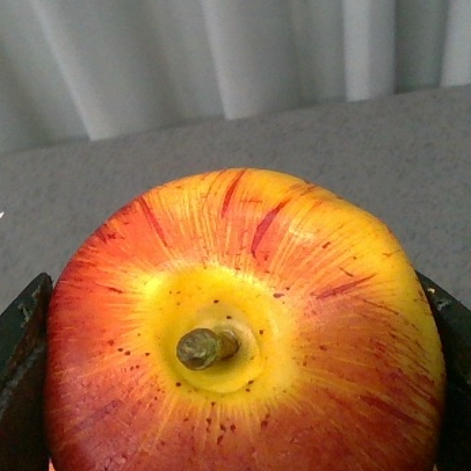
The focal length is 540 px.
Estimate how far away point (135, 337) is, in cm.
7.8
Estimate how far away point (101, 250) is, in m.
0.088
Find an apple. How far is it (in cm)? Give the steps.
Position in the image: (243, 335)
Endpoints: (48, 326), (435, 326)
Size in pixels = 435 − 48 = 387 px
Physical size ≈ 5.7 cm
Depth = focal length × physical size / size in pixels = 540 × 5.7 / 387 = 8.0 cm
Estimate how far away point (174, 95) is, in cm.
52.5
